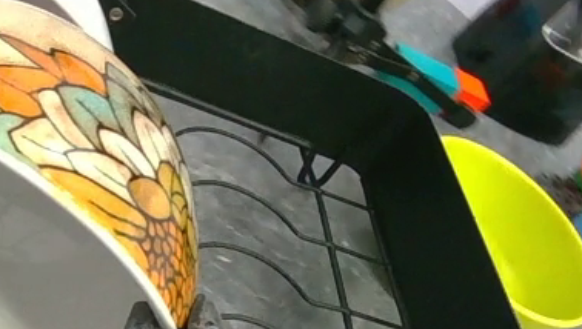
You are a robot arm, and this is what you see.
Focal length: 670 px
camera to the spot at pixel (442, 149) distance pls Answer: Approximately 34.8 centimeters.
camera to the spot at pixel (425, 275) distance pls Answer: Approximately 33.4 centimeters.
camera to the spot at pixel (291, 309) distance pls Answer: Approximately 29.9 centimeters.
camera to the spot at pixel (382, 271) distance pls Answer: Approximately 35.4 centimeters.
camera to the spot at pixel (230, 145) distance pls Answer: Approximately 35.3 centimeters.
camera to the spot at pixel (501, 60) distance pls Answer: Approximately 56.4 centimeters.
